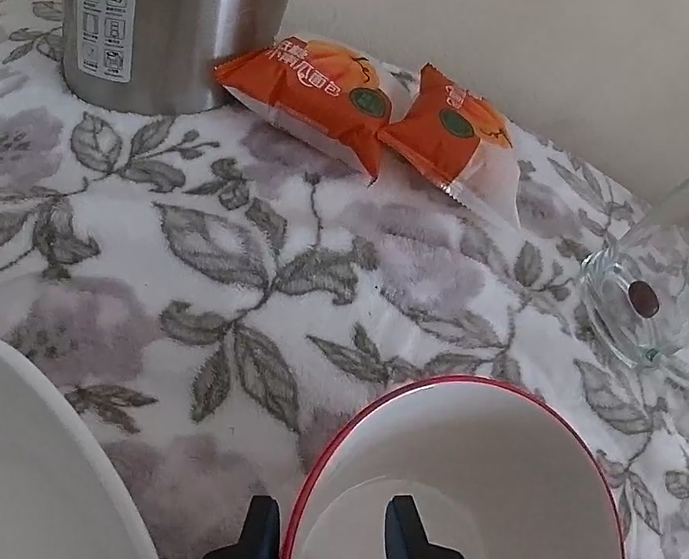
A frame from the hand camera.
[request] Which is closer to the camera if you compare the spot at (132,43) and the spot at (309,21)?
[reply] spot at (132,43)
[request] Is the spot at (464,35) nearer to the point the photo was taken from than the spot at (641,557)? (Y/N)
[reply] N
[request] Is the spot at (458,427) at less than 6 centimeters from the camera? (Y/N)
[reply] N
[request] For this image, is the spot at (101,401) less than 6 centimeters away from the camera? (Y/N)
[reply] N
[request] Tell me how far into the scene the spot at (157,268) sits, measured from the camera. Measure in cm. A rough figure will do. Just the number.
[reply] 18
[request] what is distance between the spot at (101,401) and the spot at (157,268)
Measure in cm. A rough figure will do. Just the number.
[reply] 6
